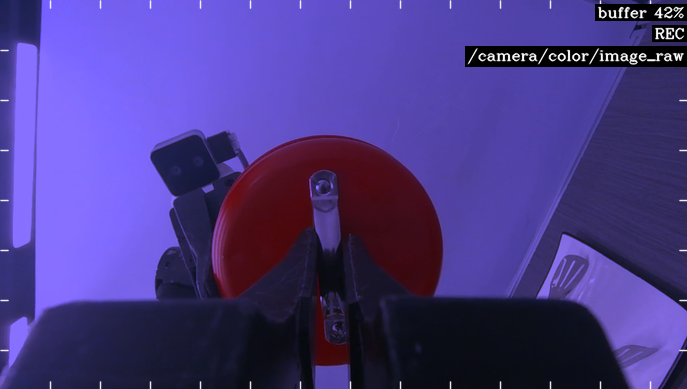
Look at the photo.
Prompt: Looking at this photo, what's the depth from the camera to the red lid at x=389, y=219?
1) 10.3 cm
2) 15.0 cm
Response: 2

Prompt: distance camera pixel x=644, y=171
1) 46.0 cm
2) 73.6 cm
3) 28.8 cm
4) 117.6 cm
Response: 1

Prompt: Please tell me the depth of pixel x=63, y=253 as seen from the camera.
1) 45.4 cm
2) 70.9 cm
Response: 2

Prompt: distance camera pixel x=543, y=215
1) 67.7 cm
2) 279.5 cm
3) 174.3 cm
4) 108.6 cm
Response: 1

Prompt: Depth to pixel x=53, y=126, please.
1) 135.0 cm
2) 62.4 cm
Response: 2

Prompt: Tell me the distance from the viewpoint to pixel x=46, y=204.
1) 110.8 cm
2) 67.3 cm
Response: 2

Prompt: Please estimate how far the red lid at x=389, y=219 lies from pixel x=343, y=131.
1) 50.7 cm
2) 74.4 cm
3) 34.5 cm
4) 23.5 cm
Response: 1

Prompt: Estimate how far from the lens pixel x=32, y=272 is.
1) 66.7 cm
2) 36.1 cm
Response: 1

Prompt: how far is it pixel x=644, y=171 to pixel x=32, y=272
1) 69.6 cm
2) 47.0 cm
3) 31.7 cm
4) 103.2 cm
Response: 4

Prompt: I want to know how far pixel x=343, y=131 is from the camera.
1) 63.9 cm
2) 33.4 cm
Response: 1

